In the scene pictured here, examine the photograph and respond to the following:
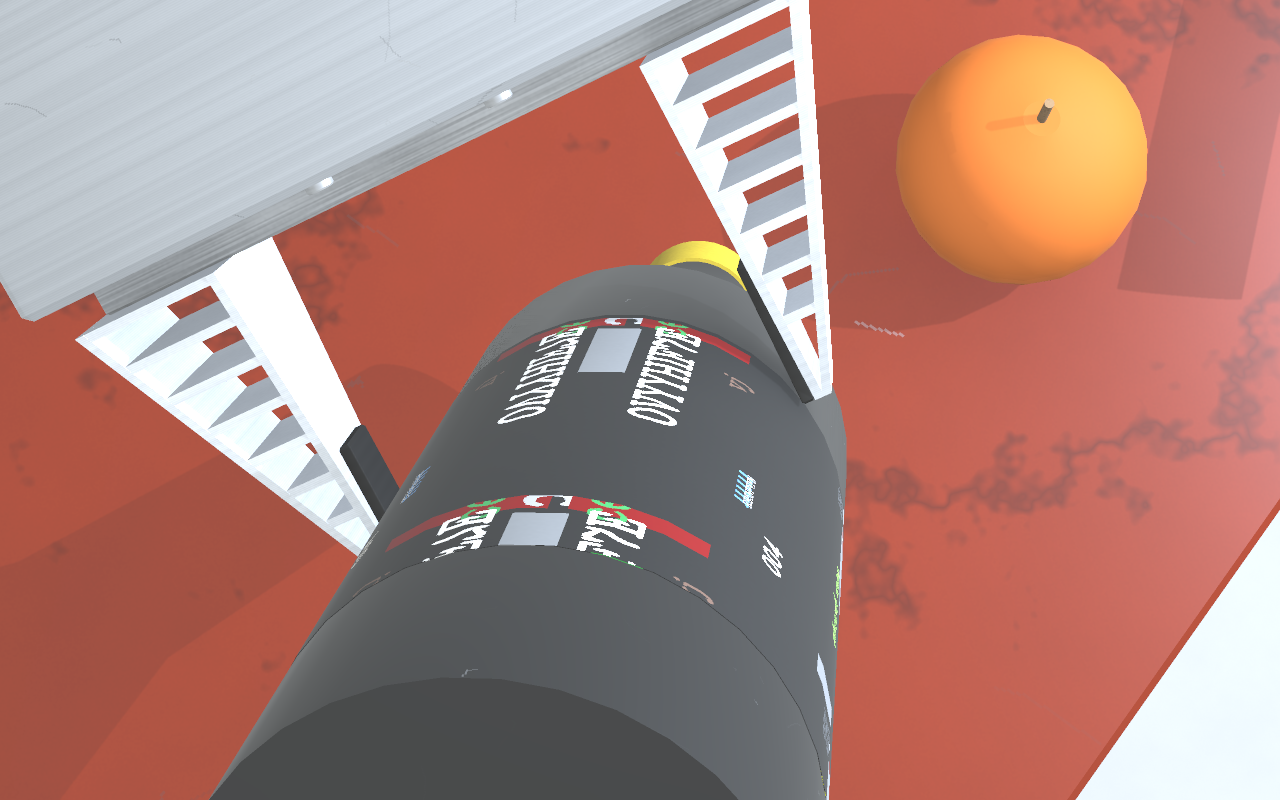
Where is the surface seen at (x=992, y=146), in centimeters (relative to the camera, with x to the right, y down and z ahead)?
(8.8, -6.3, 55.3)

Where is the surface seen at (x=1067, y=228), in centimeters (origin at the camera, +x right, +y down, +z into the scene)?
(10.8, -4.3, 55.7)

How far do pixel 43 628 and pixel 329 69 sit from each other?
271 millimetres

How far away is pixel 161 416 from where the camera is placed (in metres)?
0.594

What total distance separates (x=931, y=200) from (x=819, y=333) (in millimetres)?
199

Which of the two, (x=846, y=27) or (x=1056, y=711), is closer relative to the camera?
(x=1056, y=711)

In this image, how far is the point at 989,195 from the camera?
0.555 m

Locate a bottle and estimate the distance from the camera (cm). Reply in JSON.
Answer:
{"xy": [589, 572], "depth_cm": 27.5}

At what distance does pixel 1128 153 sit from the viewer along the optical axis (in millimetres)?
560

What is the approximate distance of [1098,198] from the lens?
0.556 metres

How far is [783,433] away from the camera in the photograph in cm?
36.2

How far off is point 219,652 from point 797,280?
0.184 m

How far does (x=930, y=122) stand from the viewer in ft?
1.850

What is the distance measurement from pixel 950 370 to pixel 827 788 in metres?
0.318

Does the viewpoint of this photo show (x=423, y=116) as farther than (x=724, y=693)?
Yes

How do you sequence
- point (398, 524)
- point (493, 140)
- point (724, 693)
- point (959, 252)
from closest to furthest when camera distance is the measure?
1. point (724, 693)
2. point (398, 524)
3. point (959, 252)
4. point (493, 140)

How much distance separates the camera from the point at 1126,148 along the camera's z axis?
0.559 metres

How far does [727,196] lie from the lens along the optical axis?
0.365 metres
